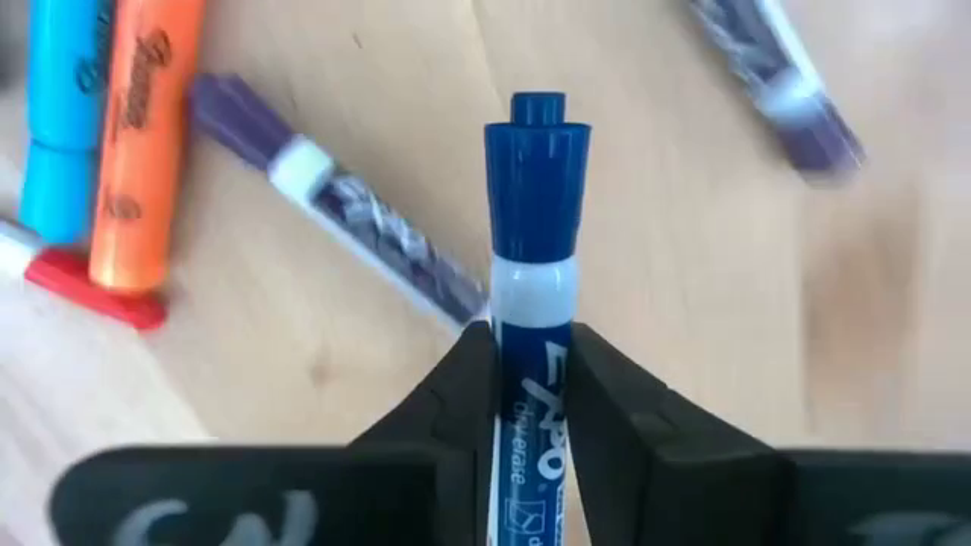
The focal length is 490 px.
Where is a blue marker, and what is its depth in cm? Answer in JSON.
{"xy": [537, 144], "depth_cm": 7.7}
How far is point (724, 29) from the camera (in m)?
0.139
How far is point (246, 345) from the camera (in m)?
0.170
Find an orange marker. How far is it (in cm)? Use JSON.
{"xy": [157, 23], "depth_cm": 11.7}
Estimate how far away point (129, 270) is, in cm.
13.9
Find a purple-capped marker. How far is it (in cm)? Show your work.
Position in the image: (234, 116)
Edge pixels: (317, 221), (355, 176)
Size in the image = sqrt((355 - 317)**2 + (221 - 176)**2) = 59 px
Real size ~ 1.7 cm
Distance from the camera = focal length * real size / size in the image = 490 * 1.7 / 59 = 14.1 cm
